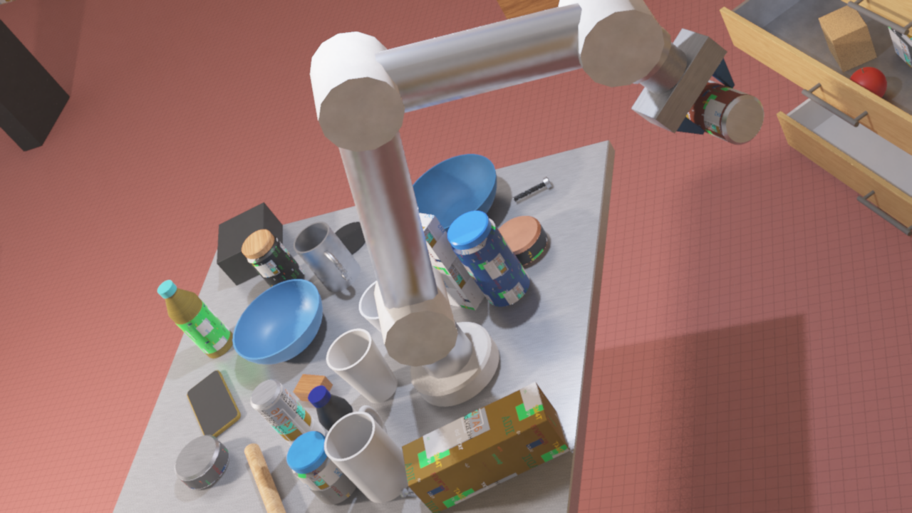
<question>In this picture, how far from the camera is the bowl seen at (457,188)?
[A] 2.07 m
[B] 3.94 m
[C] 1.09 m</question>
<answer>A</answer>
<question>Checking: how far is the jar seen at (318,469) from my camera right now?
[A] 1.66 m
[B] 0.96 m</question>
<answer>A</answer>
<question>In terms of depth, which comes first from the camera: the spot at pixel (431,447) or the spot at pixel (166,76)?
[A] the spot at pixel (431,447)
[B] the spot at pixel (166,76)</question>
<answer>A</answer>
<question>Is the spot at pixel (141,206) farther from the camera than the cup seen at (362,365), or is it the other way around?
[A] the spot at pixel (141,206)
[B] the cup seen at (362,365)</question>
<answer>A</answer>
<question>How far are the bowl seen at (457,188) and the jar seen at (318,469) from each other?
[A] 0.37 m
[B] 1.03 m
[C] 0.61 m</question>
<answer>C</answer>
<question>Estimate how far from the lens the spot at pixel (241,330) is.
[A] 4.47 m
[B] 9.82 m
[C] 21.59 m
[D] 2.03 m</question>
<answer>D</answer>
